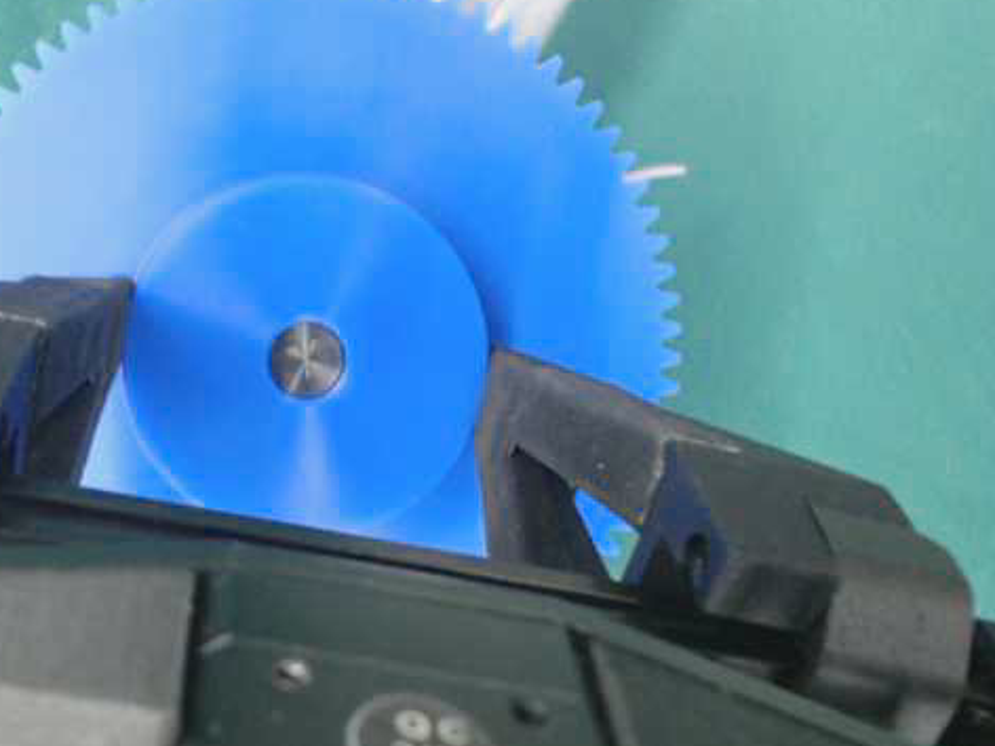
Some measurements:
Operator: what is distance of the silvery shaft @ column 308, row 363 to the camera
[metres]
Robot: About 0.196 metres from the camera.
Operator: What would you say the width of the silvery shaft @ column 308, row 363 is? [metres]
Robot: My estimate is 0.011 metres.
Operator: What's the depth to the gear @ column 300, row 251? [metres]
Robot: Close to 0.193 metres.
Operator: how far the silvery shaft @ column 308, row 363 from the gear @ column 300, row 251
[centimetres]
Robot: Looks like 1.6 centimetres.
